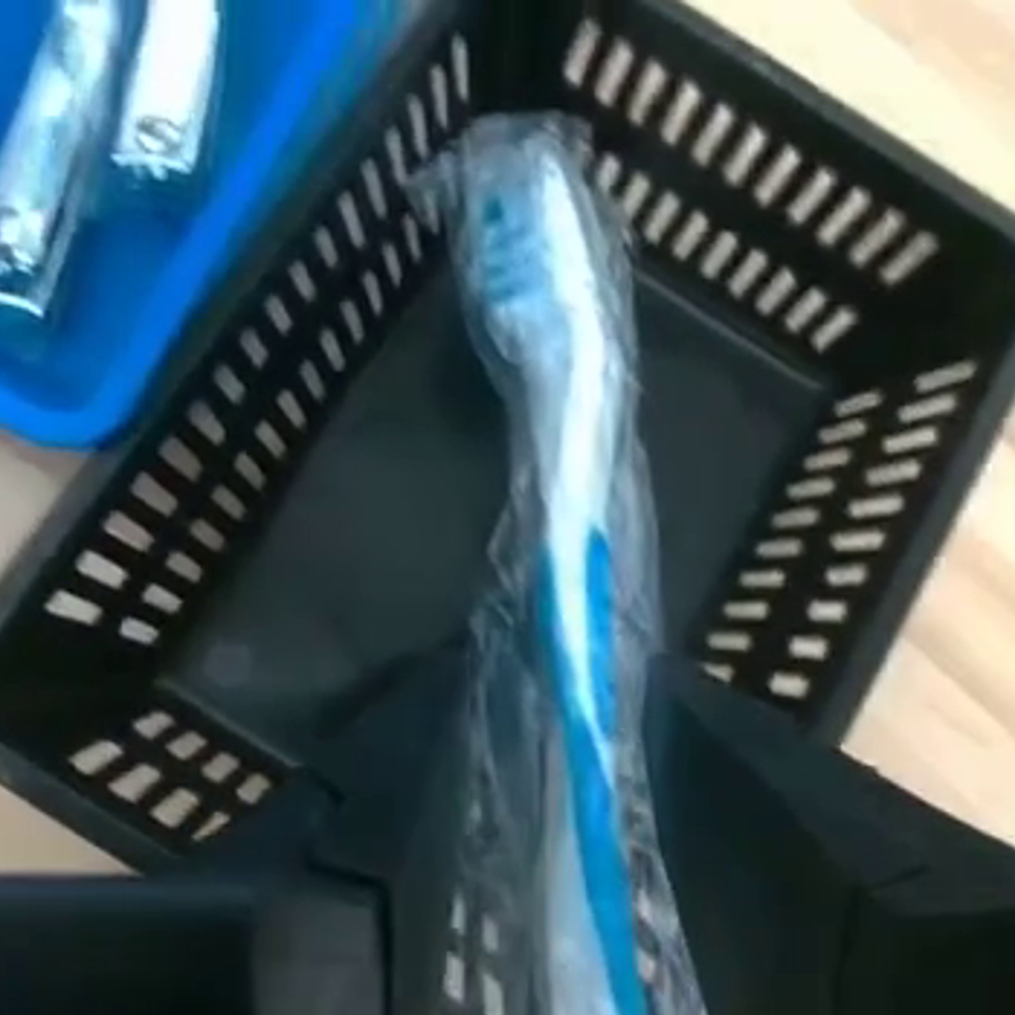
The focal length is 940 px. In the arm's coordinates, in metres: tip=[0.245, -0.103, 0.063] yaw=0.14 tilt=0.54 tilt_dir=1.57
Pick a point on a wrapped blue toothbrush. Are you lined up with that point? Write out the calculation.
Wrapped blue toothbrush: at (552, 552)
Spot straight below the gripper: (552, 690)
Offset right in the picture ≈ 0.001 m
Offset up in the picture ≈ 0.019 m
Picture right, in the arm's axes = (cos(yaw), sin(yaw)) = (cos(0.14), sin(0.14)) = (0.990, 0.140)
Picture up, in the arm's axes = (-sin(yaw), cos(yaw)) = (-0.140, 0.990)
Move = offset right × picture right + offset up × picture up = 0.001 × (0.990, 0.140) + 0.019 × (-0.140, 0.990) = (-0.002, 0.019) m
New position = tip + move = (0.245, -0.103) + (-0.002, 0.019) = (0.243, -0.084) m
Distance to move = √((-0.002)² + 0.019²) = 0.019 m
Lined up (within 0.02 m)? 0.019 < 0.02, so yes
